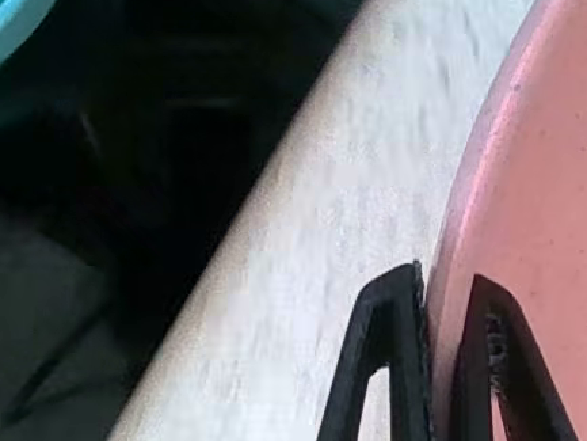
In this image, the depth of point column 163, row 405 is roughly 24.0 cm.
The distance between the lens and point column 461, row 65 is 25.2 cm.
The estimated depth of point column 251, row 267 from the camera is 24.3 cm.
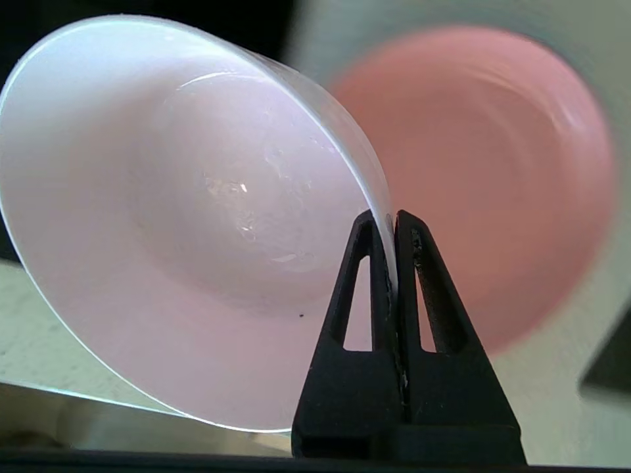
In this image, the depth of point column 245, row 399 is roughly 17.8 cm.
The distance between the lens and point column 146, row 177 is 18.9 cm.
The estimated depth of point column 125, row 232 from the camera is 19.1 cm.
